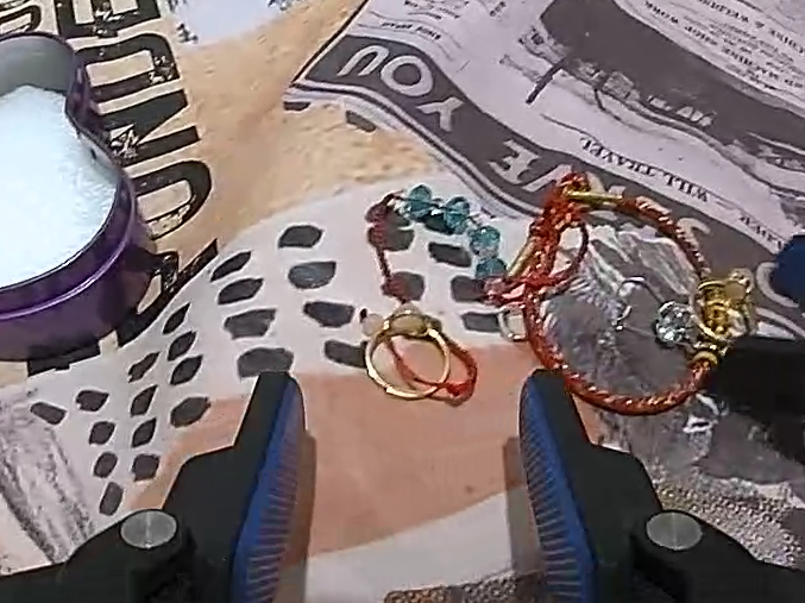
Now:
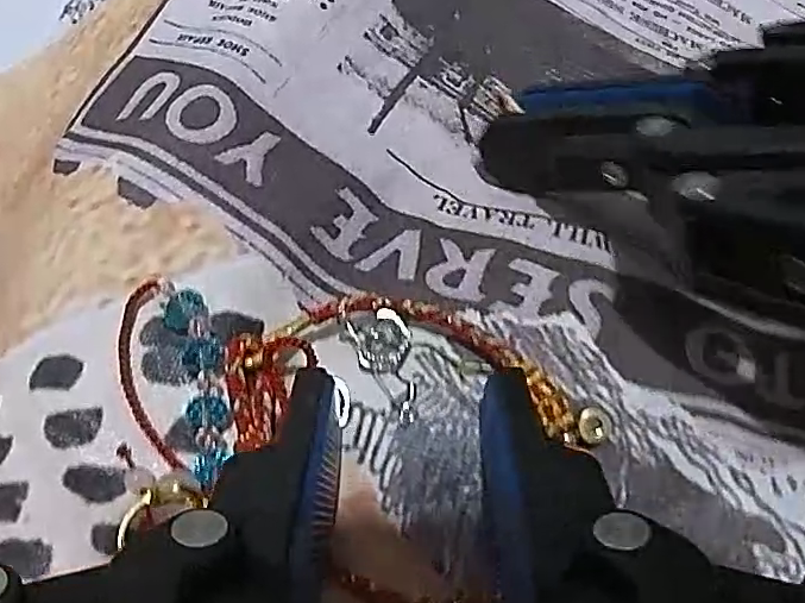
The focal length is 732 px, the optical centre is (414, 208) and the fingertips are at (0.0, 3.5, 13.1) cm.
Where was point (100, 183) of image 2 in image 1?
[330, 115]
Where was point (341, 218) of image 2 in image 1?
[510, 158]
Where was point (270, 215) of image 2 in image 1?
[459, 150]
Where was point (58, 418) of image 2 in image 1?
[301, 267]
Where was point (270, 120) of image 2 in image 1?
[455, 88]
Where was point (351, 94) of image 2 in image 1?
[510, 79]
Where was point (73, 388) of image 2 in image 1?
[313, 247]
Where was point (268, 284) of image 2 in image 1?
[459, 193]
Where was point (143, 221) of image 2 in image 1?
[367, 141]
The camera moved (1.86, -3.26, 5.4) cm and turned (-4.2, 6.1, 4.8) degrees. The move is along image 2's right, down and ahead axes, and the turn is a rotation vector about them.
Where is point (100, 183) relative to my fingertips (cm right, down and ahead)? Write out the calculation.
In image 1: (330, 115)
Lens distortion: too large to triangulate
Depth ≈ 14.3 cm
Right of the camera ≈ -6.6 cm
Down from the camera ≈ -0.5 cm
From the fingertips = (right, down, depth) − fingertips = (-6.6, -0.5, 14.3) − (0.0, 3.5, 13.1) = (-6.6, -4.0, 1.2) cm
Between the fingers? no
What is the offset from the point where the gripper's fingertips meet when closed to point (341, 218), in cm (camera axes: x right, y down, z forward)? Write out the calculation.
In image 1: (510, 158)
Lens distortion: small
With the camera's turn undone = (510, 158) rotated by (4.2, -6.1, -4.8) degrees = (425, 100)
Shift in y = 100 − 218 = -118 px
Pixels from centre = 100 − 208 = -108 px
Depth = (focal length × move down − pixels from centre × move ahead) ÷ shift = (732 × (-3.26) − (-108) × 5.4) ÷ (-118) = (-2386.32 − (-583.2)) ÷ (-118) = -1803.12 ÷ (-118) = 15.3 cm
Right of the camera = (x − centre x) × depth ÷ focal length = (341 − 414) × 15.3 ÷ 732 = -1.5 cm
Down from the camera = (y − centre y) × depth ÷ focal length = (218 − 208) × 15.3 ÷ 732 = 0.2 cm
From the fingertips = (right, down, depth) − fingertips = (-1.5, 0.2, 15.3) − (0.0, 3.5, 13.1) = (-1.5, -3.3, 2.2) cm
Between the fingers? no
